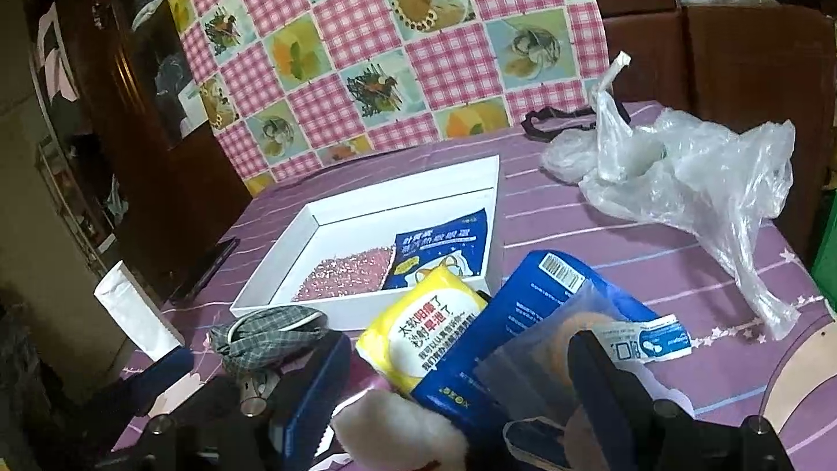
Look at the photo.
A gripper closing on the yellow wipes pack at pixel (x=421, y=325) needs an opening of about 3.7 cm.
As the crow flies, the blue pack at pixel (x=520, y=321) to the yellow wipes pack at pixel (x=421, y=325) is 5.4 cm.
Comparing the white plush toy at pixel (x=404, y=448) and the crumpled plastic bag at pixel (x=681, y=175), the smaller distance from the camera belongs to the white plush toy.
